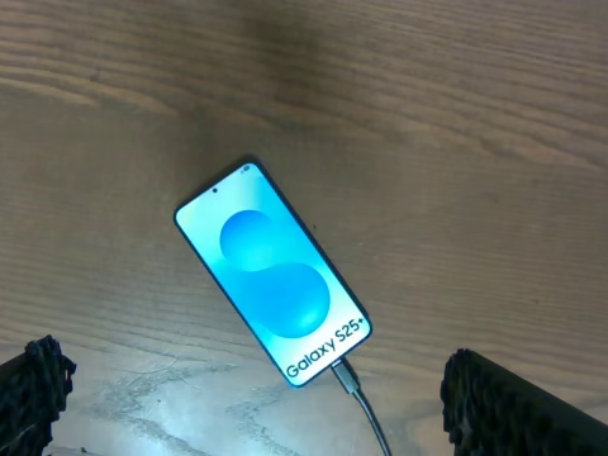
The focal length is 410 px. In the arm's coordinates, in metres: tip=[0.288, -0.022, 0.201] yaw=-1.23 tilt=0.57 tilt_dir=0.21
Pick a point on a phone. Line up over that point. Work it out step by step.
Phone: at (267, 264)
Going straight down, the gripper lands at: (230, 306)
Gap right in the image ≈ 0.026 m
Gap up in the image ≈ 0.031 m
Image right, in the arm's axes = (cos(yaw), sin(yaw)) = (cos(-1.23), sin(-1.23)) = (0.334, -0.942)
Image up, in the arm's axes = (-sin(yaw), cos(yaw)) = (0.942, 0.334)
Move = gap right × image right + gap up × image up = 0.026 × (0.334, -0.942) + 0.031 × (0.942, 0.334) = (0.038, -0.014) m
Goal = tip + move = (0.288, -0.022) + (0.038, -0.014) = (0.326, -0.036) m
Distance to move = √(0.038² + (-0.014)²) = 0.040 m
Lined up before the move (within 0.02 m)? 0.040 ≥ 0.02, so no
